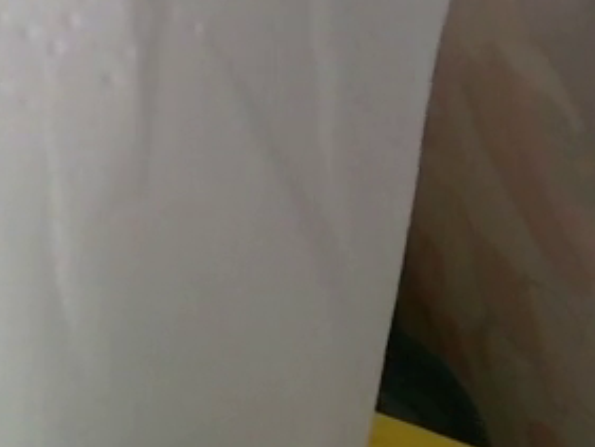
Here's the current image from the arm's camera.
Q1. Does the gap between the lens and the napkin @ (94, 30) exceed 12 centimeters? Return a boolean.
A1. false

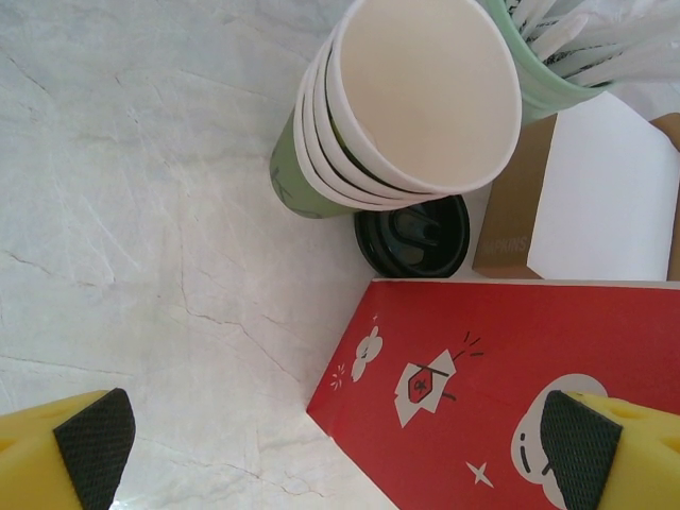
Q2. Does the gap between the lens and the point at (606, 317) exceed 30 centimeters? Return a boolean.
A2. false

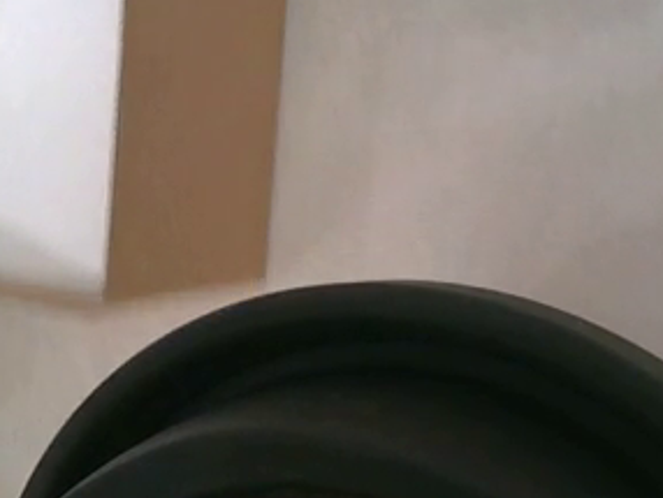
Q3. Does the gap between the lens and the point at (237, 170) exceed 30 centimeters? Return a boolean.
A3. false

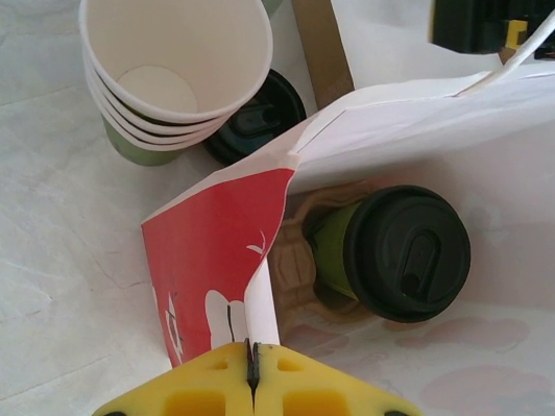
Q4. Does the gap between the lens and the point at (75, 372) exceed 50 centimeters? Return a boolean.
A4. false

